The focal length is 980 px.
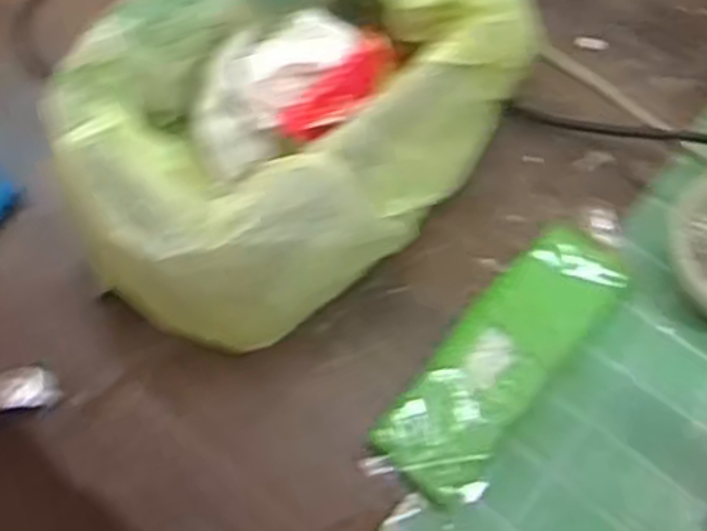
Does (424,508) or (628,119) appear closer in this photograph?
(424,508)

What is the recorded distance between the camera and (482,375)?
562 millimetres

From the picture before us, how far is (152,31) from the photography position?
0.540 metres

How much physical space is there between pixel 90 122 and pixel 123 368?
0.479ft

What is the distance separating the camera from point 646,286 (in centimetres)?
59.8

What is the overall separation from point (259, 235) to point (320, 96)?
12.2cm

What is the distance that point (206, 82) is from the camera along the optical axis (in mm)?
588

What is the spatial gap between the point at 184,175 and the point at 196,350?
107mm

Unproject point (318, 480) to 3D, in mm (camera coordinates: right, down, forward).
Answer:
(-20, 114, 554)

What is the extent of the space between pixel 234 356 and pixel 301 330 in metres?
0.043

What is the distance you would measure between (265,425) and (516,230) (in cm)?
19.4

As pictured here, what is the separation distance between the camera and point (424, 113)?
1.812ft

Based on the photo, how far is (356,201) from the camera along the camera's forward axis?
531 millimetres

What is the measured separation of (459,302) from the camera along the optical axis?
1.959 feet

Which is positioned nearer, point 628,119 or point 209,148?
point 209,148

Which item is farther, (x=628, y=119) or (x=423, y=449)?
(x=628, y=119)

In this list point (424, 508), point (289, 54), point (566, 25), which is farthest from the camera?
point (566, 25)

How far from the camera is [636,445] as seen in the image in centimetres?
56.1

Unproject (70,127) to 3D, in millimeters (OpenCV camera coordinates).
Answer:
(-156, -76, 527)

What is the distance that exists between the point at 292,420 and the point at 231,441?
0.036 metres

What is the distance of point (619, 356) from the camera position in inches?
22.89

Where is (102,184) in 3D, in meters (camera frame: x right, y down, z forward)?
(-0.134, -0.043, 0.516)

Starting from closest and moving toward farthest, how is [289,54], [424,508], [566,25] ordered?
1. [424,508]
2. [289,54]
3. [566,25]
